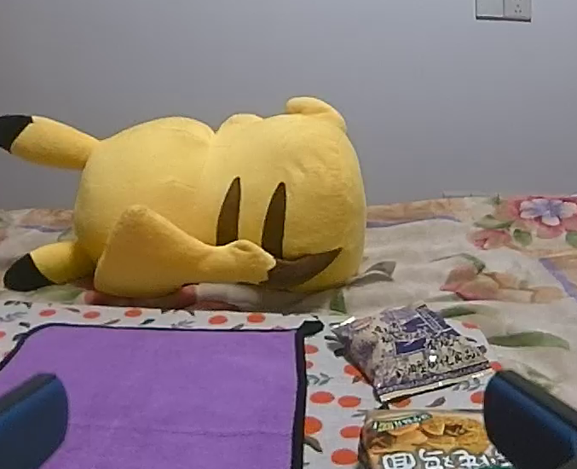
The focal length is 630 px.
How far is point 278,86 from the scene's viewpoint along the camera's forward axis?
1793 millimetres

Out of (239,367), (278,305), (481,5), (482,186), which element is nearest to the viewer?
(239,367)

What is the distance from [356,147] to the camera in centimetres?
182.5

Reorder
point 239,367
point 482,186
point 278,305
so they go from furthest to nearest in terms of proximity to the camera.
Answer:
point 482,186 > point 278,305 > point 239,367

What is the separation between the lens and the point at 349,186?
0.770m

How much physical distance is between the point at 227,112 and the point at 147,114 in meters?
0.242

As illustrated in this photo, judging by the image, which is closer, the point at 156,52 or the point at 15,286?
the point at 15,286

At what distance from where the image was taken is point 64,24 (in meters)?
1.775

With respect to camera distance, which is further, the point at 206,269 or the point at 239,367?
the point at 206,269

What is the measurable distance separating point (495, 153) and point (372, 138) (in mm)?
374

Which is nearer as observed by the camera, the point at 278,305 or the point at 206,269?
the point at 206,269

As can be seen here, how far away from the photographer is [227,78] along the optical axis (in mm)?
1796

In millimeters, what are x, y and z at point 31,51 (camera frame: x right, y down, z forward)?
(-804, -571, 1806)

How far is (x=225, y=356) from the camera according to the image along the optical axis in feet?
1.958

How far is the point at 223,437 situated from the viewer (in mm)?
467

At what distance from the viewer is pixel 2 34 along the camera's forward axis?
5.890 ft

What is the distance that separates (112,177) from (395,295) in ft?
1.259

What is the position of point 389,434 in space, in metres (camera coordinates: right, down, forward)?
(0.068, 0.133, 0.403)

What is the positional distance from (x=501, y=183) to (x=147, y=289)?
1360 mm

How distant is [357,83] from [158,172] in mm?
1125

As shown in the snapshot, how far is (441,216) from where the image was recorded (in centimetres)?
105.4

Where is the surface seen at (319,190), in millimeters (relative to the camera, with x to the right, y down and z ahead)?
(37, -52, 752)

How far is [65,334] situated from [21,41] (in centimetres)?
149.1
